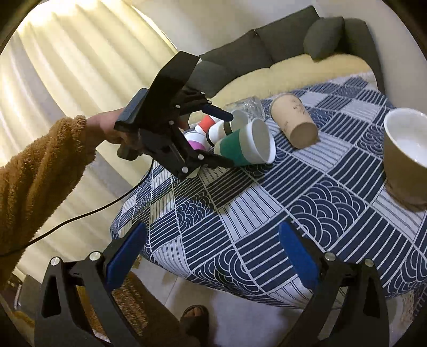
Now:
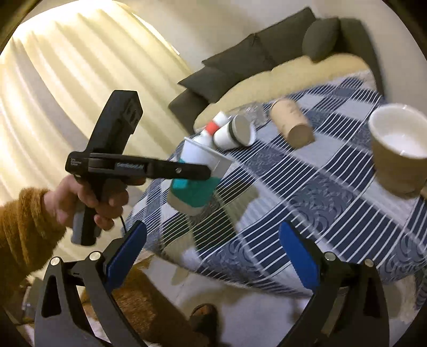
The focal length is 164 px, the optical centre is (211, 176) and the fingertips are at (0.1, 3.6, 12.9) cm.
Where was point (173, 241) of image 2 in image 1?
[162, 245]
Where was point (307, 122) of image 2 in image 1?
[312, 121]
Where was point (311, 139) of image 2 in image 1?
[316, 139]
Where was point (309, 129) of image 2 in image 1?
[314, 128]
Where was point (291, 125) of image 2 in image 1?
[295, 122]
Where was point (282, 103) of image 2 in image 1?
[285, 99]
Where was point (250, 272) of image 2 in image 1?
[245, 286]
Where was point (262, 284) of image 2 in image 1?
[258, 298]
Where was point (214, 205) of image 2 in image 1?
[207, 208]
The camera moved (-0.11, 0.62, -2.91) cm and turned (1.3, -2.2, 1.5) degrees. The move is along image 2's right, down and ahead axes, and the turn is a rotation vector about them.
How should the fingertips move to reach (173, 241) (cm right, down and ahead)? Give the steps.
Match in image 1: (162, 245)
Lens distortion: small
Corrected for the turn = (162, 245) rotated by (-1.3, 2.2, -1.5) degrees = (170, 250)
Disparity in y = 250 - 241 = 9 px, too small to triangulate
Depth: about 29.2 cm
Right of the camera: about -7.3 cm
Down from the camera: about 12.4 cm
From the fingertips = (right, down, depth) - fingertips = (-7.3, 12.4, 29.2) - (0.1, 3.6, 12.9) = (-7.4, 8.8, 16.3) cm
Would closing now pinch that exact spot? no
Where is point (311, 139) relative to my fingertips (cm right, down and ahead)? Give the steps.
Match in image 1: (316, 139)
Lens distortion: too large to triangulate
Depth: about 24.4 cm
Right of the camera: about 17.5 cm
Down from the camera: about -6.5 cm
From the fingertips = (right, down, depth) - fingertips = (17.5, -6.5, 24.4) - (0.1, 3.6, 12.9) = (17.4, -10.1, 11.5) cm
Would closing now pinch that exact spot? no
